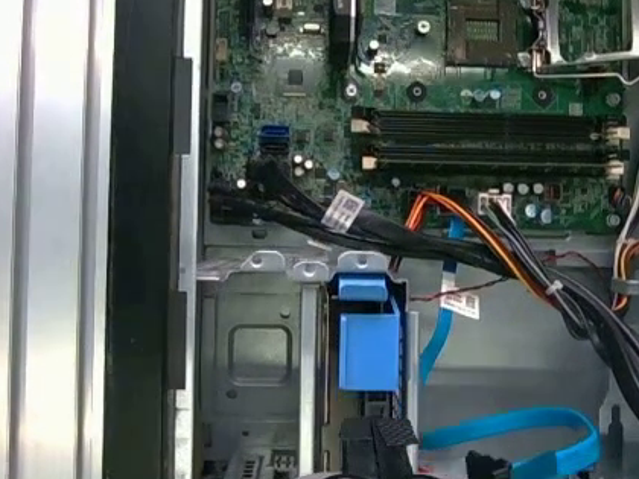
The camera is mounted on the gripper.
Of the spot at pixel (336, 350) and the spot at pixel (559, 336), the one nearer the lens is the spot at pixel (336, 350).
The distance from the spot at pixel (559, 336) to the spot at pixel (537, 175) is 10.2 cm.
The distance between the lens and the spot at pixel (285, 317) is 36.3 cm.
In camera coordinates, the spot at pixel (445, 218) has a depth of 32.5 cm.
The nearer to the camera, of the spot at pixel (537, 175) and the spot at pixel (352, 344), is the spot at pixel (352, 344).
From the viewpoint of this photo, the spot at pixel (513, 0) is 35.0 cm away.
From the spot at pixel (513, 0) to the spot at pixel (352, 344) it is 24.9 cm.
